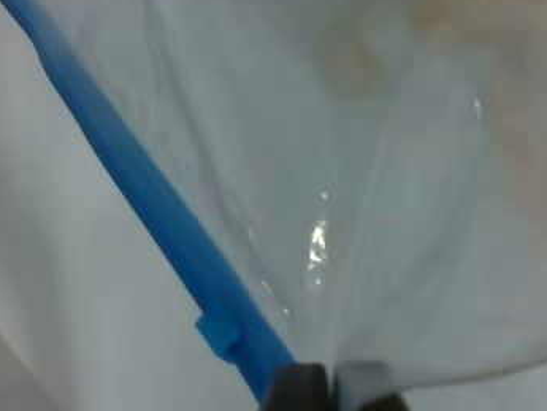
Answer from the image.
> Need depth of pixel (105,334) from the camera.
45.3 centimeters
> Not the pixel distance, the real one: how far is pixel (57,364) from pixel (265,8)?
24.5 centimeters
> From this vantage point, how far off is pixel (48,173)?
50.0 centimeters
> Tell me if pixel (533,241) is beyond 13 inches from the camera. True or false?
false
